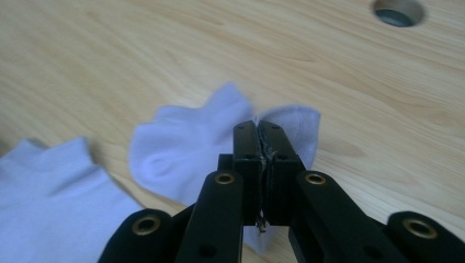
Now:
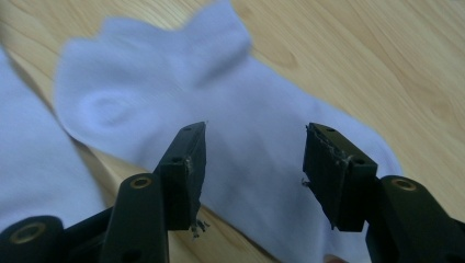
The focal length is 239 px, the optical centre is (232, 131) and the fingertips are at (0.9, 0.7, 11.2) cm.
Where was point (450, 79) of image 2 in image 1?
[441, 90]
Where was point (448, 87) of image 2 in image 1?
[441, 97]
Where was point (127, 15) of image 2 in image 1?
[170, 104]
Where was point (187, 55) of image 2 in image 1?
[207, 123]
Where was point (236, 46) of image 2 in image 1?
[240, 112]
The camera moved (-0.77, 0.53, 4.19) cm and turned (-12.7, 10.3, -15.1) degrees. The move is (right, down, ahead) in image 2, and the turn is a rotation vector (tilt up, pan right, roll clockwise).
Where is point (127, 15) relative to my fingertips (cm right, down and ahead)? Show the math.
Same point in image 1: (170, 104)
Lens distortion: small
With the camera's turn undone = (170, 104) rotated by (12.7, -10.3, 15.1) degrees = (134, 21)
Disparity in x = 134 − 127 = 7 px, too small to triangulate
Depth ≈ 12.9 cm
Right of the camera = (x − centre x) × depth / focal length = (127 − 232) × 12.9 / 239 = -5.7 cm
Down from the camera = (y − centre y) × depth / focal length = (15 − 131) × 12.9 / 239 = -6.3 cm
Offset = (right, down, depth) − fingertips = (-5.7, -6.3, 12.9) − (0.9, 0.7, 11.2) = (-6.6, -7.0, 1.7) cm
Would the fingertips close on that exact spot? no
